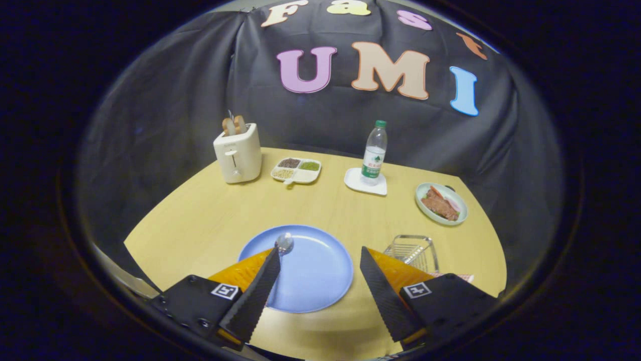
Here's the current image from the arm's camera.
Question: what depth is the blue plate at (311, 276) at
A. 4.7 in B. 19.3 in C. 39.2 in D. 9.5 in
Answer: D

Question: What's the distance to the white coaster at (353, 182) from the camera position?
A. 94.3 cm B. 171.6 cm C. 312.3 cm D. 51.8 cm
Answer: D

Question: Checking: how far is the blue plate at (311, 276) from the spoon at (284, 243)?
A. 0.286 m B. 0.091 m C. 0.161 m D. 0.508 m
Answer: B

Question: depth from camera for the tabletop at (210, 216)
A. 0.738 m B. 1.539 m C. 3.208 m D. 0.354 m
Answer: D

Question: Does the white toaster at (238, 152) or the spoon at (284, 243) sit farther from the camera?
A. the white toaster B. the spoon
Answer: A

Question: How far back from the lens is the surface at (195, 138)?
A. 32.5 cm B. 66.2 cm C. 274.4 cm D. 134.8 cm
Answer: B

